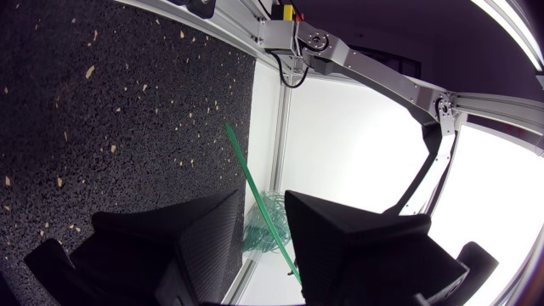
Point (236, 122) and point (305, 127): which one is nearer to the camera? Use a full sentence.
Between point (236, 122) and point (305, 127), the lens is nearest to point (236, 122).

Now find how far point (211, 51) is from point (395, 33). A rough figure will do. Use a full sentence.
Measured in 3D, the distance from point (395, 33) to point (211, 51) is 293 cm.

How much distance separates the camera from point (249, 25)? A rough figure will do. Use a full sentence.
Point (249, 25) has a depth from the camera of 26 cm.

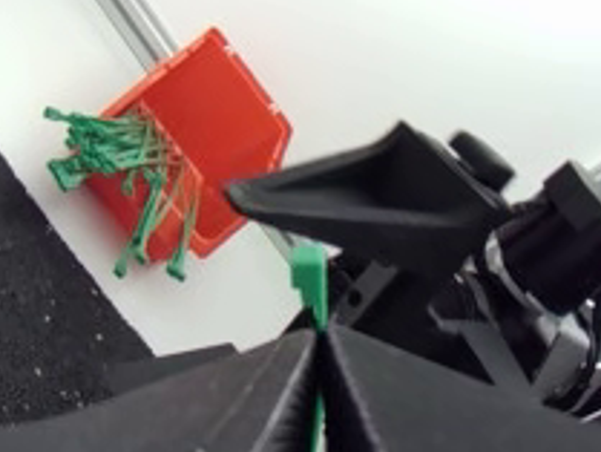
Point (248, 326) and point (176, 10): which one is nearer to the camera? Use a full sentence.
Between point (248, 326) and point (176, 10), the lens is nearest to point (248, 326).

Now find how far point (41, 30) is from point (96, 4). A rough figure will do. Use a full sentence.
Measured in 3D, the distance from point (96, 4) to point (41, 30) is 15 cm.

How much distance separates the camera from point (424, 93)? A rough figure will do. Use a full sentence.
Point (424, 93) has a depth from the camera of 77 cm.

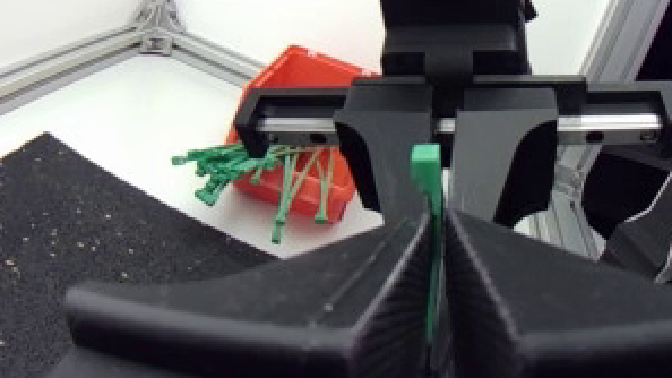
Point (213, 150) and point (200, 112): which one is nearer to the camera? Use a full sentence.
Between point (213, 150) and point (200, 112), the lens is nearest to point (213, 150).

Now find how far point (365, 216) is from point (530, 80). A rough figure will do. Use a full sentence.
Measured in 3D, the distance from point (530, 80) to point (365, 216) is 47 cm.

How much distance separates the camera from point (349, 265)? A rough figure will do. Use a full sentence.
Point (349, 265) has a depth from the camera of 7 cm.

